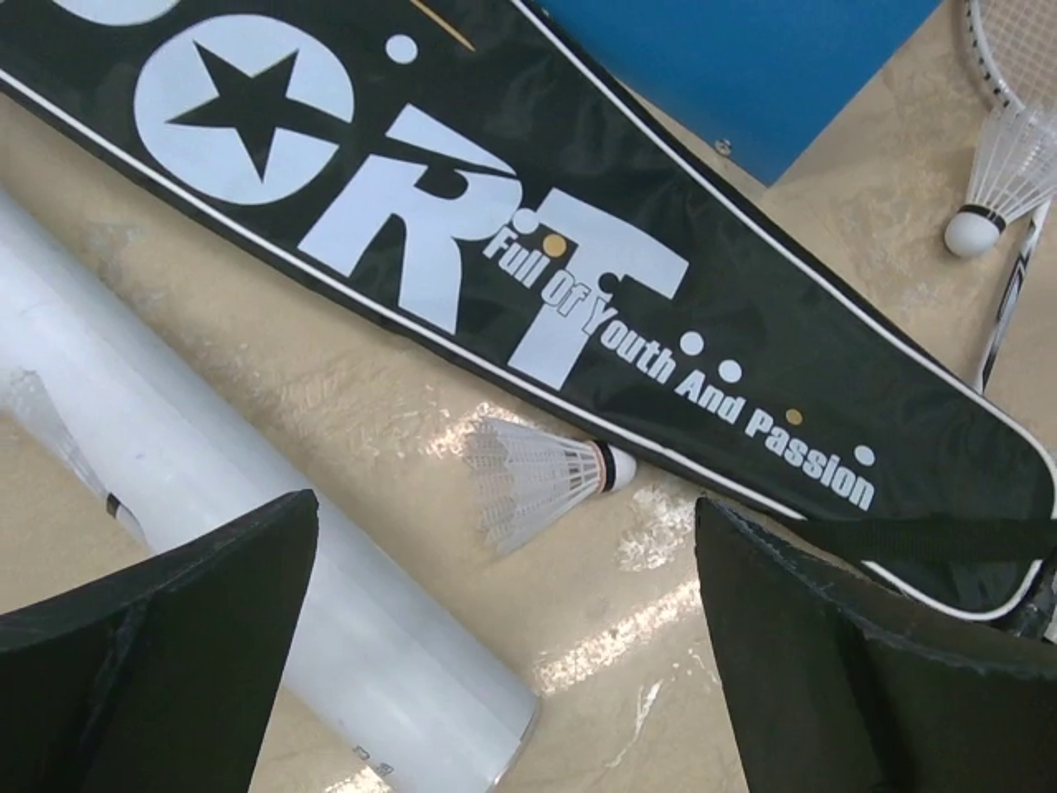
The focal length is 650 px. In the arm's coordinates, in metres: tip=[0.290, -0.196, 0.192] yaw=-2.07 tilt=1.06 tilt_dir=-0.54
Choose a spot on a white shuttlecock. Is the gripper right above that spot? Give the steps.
White shuttlecock: at (534, 474)
Going straight down, the gripper lands at: (488, 527)
Offset right in the image ~ 0.018 m
Offset up in the image ~ 0.021 m
Image right, in the arm's axes = (cos(yaw), sin(yaw)) = (cos(-2.07), sin(-2.07)) = (-0.479, -0.878)
Image up, in the arm's axes = (-sin(yaw), cos(yaw)) = (0.878, -0.479)
Move = offset right * image right + offset up * image up = 0.018 * (-0.479, -0.878) + 0.021 * (0.878, -0.479) = (0.010, -0.026) m
New position = tip + move = (0.290, -0.196) + (0.010, -0.026) = (0.300, -0.222) m
Length of the move = sqrt(0.010**2 + (-0.026)**2) = 0.028 m
Lined up (within 0.02 m)? 0.028 >= 0.02, so no
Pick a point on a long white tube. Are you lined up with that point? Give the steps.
Long white tube: at (383, 664)
Going straight down, the gripper lands at: (488, 527)
Offset right in the image ~ -0.040 m
Offset up in the image ~ -0.052 m
Image right, in the arm's axes = (cos(yaw), sin(yaw)) = (cos(-2.07), sin(-2.07)) = (-0.479, -0.878)
Image up, in the arm's axes = (-sin(yaw), cos(yaw)) = (0.878, -0.479)
Move = offset right * image right + offset up * image up = -0.040 * (-0.479, -0.878) + (-0.052) * (0.878, -0.479) = (-0.026, 0.060) m
New position = tip + move = (0.290, -0.196) + (-0.026, 0.060) = (0.264, -0.136) m
Length of the move = sqrt((-0.026)**2 + 0.060**2) = 0.065 m
Lined up (within 0.02 m)? 0.065 >= 0.02, so no
